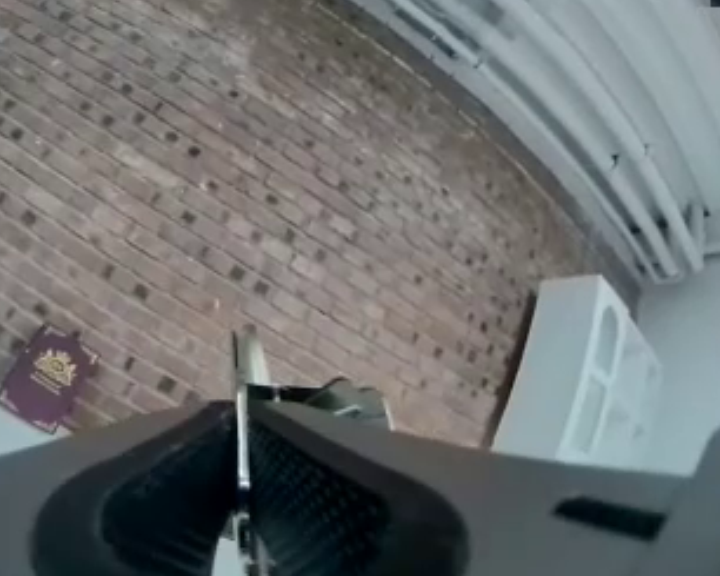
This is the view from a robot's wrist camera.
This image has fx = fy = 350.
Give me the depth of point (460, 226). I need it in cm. It's roughly 136.6 centimeters from the lens.
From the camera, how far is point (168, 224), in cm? About 81.6 centimeters.
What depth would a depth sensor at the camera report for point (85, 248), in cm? That's 69.9 centimeters.
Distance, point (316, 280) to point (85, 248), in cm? Approximately 64.9 centimeters.
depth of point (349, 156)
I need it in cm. Approximately 112.4 centimeters.
